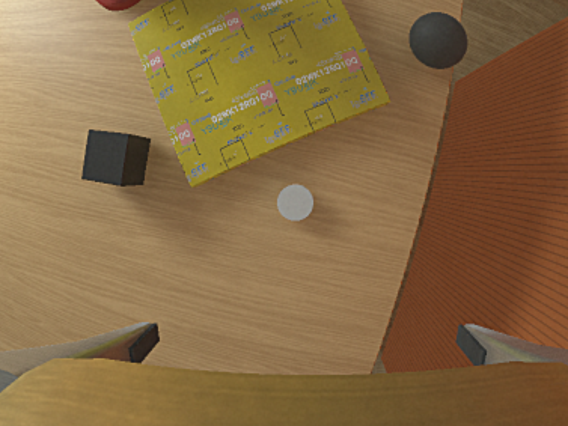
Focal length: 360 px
Question: Work out how far the ball @ (437, 39) is from the camera's viewpoint. Report lengths in centimetres.
Answer: 31.1 centimeters.

Question: What distance separates the cap @ (294, 202) from the camera? Report lengths in centimetres.
Answer: 38.4 centimeters.

Question: how far is the ball @ (437, 39) from the cube @ (115, 158) in real life
Report lengths in centimetres.
Answer: 35.9 centimeters.

Question: Looking at this photo, is the cube @ (115, 158) or the surface at (371, 306) farther from where the picture was taken?
Answer: The surface at (371, 306).

